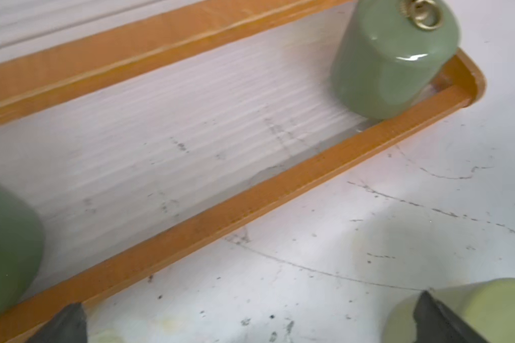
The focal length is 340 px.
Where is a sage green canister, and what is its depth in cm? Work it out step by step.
Position in the image: (399, 43)
Edges: (351, 17), (429, 82)
Size in the image = √((429 - 351)² + (82 - 17)²) = 102 px
Real size ≈ 7.0 cm
Depth = focal length · real size / size in the image = 340 · 7.0 / 102 = 23.3 cm
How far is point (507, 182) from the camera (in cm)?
29.9
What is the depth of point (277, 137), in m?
0.296
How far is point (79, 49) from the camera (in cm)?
12.7
